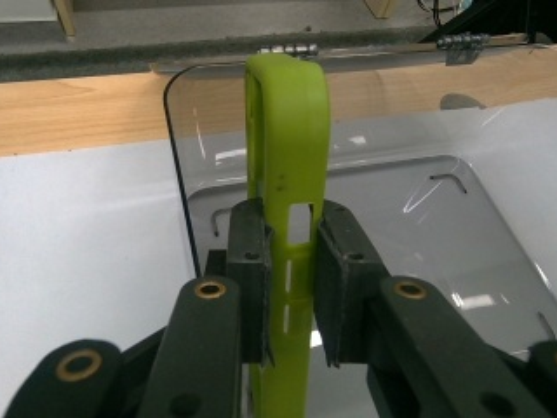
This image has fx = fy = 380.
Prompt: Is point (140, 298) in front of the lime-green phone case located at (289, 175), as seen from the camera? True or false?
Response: False.

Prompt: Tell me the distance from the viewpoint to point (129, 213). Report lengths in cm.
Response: Its depth is about 23.4 centimeters.

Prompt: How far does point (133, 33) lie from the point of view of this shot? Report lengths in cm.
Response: About 127.5 centimeters from the camera.

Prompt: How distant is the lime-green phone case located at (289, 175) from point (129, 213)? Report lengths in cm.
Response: approx 17.5 centimeters

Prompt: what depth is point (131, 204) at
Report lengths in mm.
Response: 237 millimeters from the camera.

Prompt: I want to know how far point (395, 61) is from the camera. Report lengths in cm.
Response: 21.0 centimeters or so.

